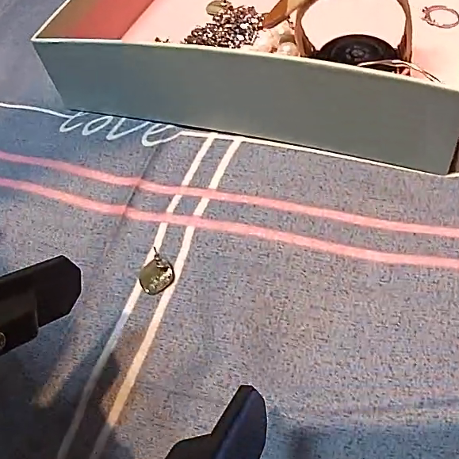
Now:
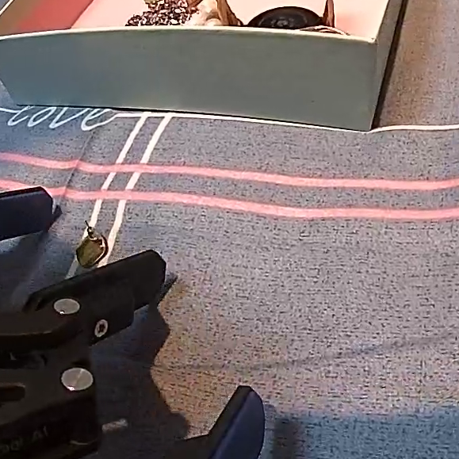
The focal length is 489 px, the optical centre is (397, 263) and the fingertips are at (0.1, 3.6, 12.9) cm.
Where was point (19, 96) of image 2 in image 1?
[72, 100]
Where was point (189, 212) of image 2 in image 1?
[264, 246]
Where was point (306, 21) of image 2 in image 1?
[381, 52]
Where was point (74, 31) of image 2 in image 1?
[138, 40]
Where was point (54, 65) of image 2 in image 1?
[115, 74]
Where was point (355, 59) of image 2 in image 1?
[445, 106]
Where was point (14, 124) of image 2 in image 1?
[67, 131]
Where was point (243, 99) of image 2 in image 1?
[318, 130]
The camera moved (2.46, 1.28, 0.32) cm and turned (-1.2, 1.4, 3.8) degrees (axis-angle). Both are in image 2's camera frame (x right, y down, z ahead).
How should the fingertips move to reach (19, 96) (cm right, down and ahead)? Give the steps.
In image 1: (72, 100)
Lens distortion: too large to triangulate
Depth by eye: about 18.7 cm
Right of the camera: about -19.8 cm
Down from the camera: about -8.8 cm
From the fingertips = (right, down, depth) - fingertips = (-19.8, -8.8, 18.7) - (0.1, 3.6, 12.9) = (-19.9, -12.4, 5.8) cm
Would closing now pinch that exact spot? no
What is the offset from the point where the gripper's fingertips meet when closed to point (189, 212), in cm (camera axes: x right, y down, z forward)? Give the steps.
In image 1: (264, 246)
Lens distortion: too large to triangulate
Depth by eye: about 17.3 cm
Right of the camera: about -7.9 cm
Down from the camera: about -2.0 cm
From the fingertips = (right, down, depth) - fingertips = (-7.9, -2.0, 17.3) - (0.1, 3.6, 12.9) = (-8.0, -5.6, 4.4) cm
Would closing now pinch that exact spot? no
